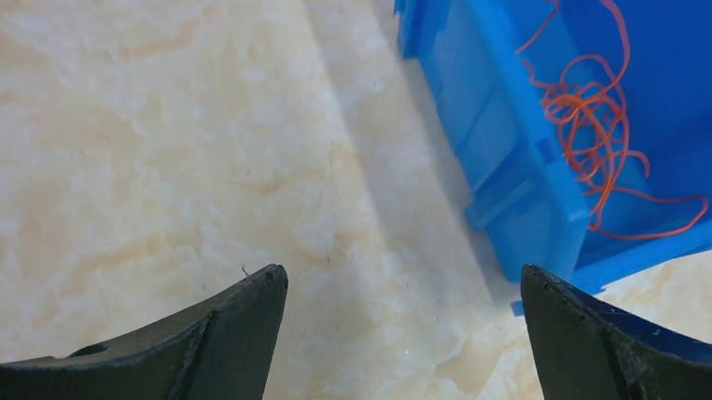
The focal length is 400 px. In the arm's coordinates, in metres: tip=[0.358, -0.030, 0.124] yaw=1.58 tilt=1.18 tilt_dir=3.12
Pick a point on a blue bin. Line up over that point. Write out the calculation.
Blue bin: at (707, 79)
Spot straight below the gripper: (391, 306)
Error right in the image ≈ 0.176 m
Error up in the image ≈ 0.119 m
Image right, in the arm's axes = (cos(yaw), sin(yaw)) = (cos(1.58), sin(1.58)) = (-0.009, 1.000)
Image up, in the arm's axes = (-sin(yaw), cos(yaw)) = (-1.000, -0.009)
Move = error right × image right + error up × image up = 0.176 × (-0.009, 1.000) + 0.119 × (-1.000, -0.009) = (-0.121, 0.175) m
New position = tip + move = (0.358, -0.030) + (-0.121, 0.175) = (0.237, 0.145) m
Length of the move = √((-0.121)² + 0.175²) = 0.213 m
Lined up before the move (within 0.02 m)? 0.213 ≥ 0.02, so no
